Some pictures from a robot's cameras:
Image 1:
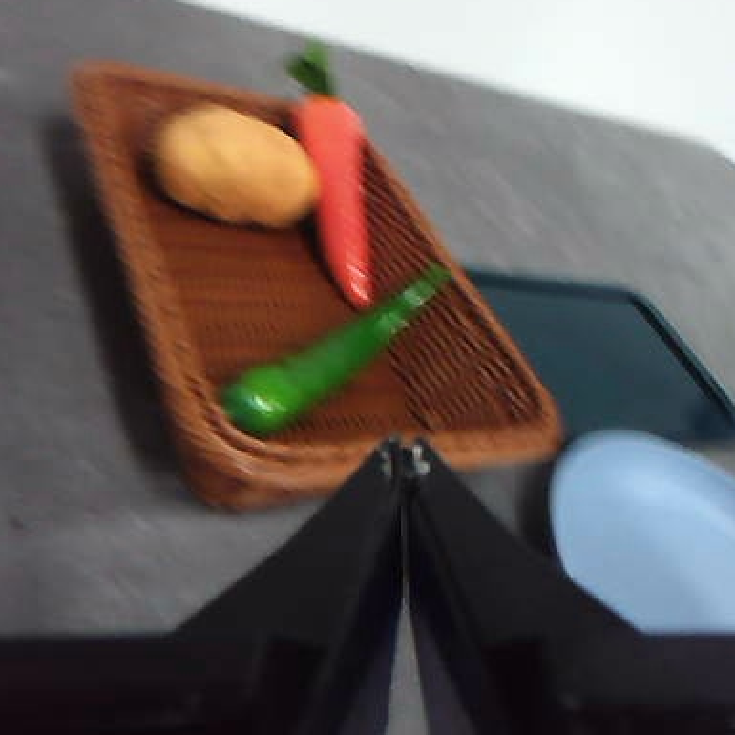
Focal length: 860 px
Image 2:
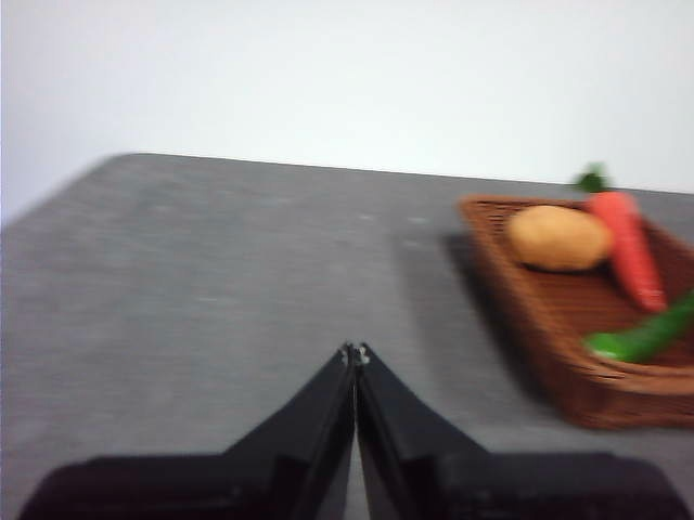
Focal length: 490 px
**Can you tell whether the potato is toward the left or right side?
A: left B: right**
B

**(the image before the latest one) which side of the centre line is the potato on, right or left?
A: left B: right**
A

